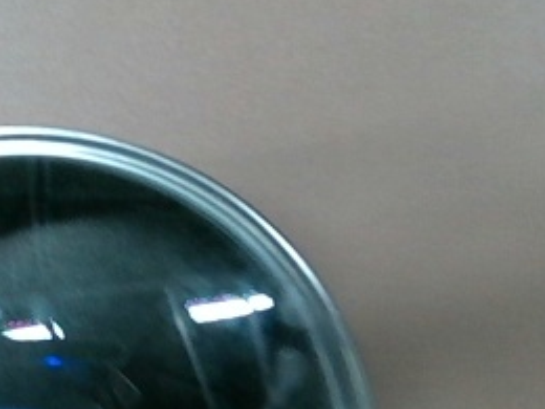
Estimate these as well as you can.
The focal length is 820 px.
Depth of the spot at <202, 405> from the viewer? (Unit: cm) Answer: 20.4 cm
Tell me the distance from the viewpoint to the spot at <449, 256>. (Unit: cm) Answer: 30.0 cm
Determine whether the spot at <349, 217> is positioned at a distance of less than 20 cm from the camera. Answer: no
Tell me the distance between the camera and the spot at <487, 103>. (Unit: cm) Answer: 30.5 cm
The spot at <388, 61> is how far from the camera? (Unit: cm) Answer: 29.7 cm
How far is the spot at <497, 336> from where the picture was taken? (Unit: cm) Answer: 30.4 cm
